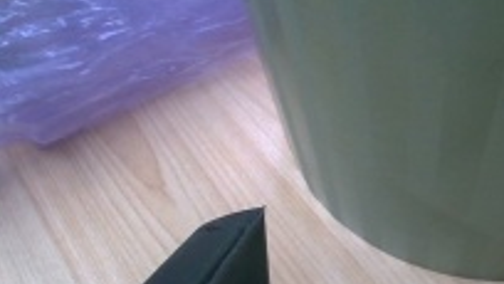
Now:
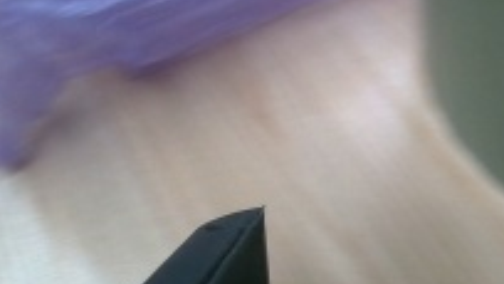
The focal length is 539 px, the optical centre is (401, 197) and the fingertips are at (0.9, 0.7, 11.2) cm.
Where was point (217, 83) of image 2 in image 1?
[112, 156]
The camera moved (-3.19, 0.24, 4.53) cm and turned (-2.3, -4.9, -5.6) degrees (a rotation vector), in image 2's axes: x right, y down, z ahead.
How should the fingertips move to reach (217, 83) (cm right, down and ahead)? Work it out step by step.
Match in image 1: (112, 156)
Lens distortion: small
Without the rotation = (112, 156) rotated by (2.3, 4.9, 5.6) degrees = (174, 111)
Shift in x = 174 - 217 = -43 px
Pixels from centre = 174 - 401 = -227 px
Depth = (focal length * move right - pixels from centre * move ahead) / shift = (539 * (-3.19) - (-227) * 4.53) / (-43) = (-1719.41 - (-1028.31)) / (-43) = -691.1 / (-43) = 16.1 cm
Right of the camera = (x - centre x) * depth / focal length = (217 - 401) * 16.1 / 539 = -5.5 cm
Down from the camera = (y - centre y) * depth / focal length = (83 - 197) * 16.1 / 539 = -3.4 cm
From the fingertips = (right, down, depth) - fingertips = (-5.5, -3.4, 16.1) - (0.9, 0.7, 11.2) = (-6.4, -4.1, 4.9) cm
Is that point where the fingertips would close? no
